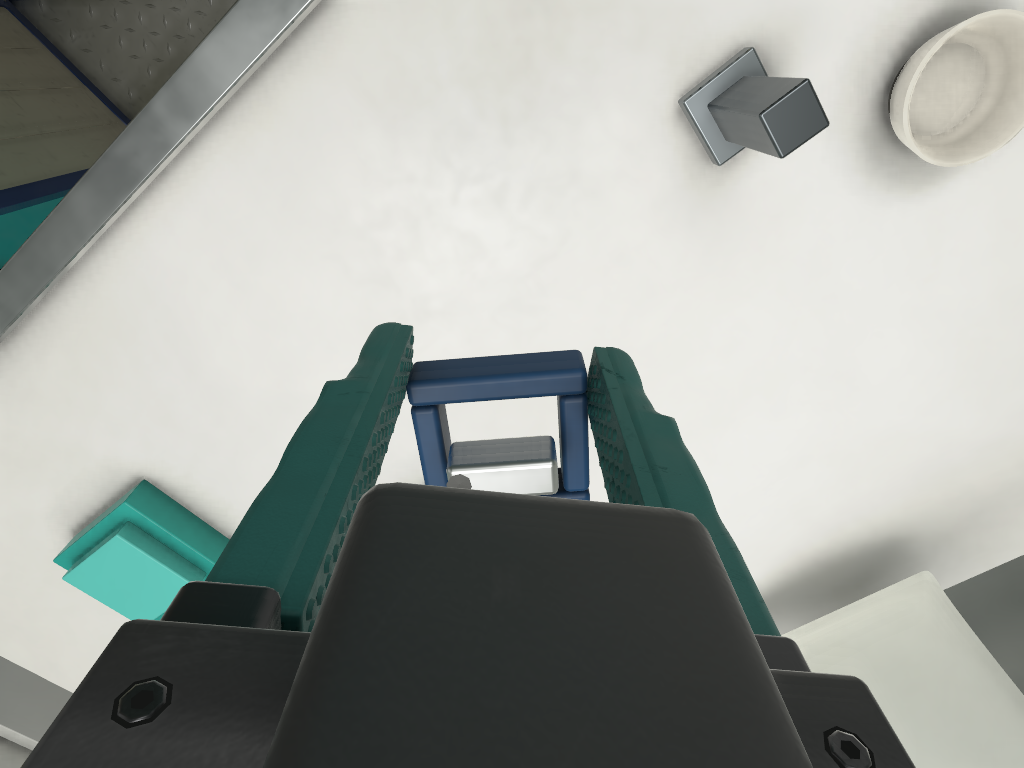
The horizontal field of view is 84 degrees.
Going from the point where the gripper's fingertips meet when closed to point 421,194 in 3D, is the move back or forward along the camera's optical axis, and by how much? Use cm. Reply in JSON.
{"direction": "forward", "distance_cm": 26.1}

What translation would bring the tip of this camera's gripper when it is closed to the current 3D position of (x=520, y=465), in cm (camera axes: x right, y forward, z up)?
(0.5, -1.7, -2.8)

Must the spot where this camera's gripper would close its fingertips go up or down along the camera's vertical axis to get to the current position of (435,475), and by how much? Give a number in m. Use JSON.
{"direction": "down", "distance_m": 0.034}

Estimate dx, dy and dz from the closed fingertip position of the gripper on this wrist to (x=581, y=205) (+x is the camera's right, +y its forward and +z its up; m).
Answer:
(0.056, 0.267, 0.129)

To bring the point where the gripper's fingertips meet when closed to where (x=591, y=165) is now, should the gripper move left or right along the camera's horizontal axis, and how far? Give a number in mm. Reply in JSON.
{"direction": "right", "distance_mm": 62}

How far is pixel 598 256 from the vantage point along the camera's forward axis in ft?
1.493

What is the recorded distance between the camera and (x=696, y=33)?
0.382 metres

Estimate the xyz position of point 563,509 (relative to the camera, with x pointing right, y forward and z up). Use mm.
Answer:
(4, 49, -11)

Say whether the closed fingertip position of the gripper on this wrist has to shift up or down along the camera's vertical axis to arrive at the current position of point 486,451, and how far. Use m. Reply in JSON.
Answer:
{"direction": "down", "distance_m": 0.025}

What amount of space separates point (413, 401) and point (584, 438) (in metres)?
0.050

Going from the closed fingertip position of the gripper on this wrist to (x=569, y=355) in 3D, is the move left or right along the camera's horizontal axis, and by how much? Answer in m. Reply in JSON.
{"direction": "right", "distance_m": 0.019}

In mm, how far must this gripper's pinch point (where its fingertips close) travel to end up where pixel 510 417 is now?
361

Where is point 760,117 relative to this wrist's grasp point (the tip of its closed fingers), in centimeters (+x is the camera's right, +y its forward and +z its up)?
(13.9, 14.4, 13.9)

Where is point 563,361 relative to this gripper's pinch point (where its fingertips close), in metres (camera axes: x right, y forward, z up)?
(0.017, -0.009, 0.000)

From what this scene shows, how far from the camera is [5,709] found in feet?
2.924

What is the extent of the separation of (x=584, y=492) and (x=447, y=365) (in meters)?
0.057

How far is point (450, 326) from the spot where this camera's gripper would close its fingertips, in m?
0.320

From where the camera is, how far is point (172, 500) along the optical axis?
564mm

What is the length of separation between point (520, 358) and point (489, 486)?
3.7cm

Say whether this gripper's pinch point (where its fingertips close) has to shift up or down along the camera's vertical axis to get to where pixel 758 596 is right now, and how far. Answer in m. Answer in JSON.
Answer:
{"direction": "down", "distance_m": 0.039}
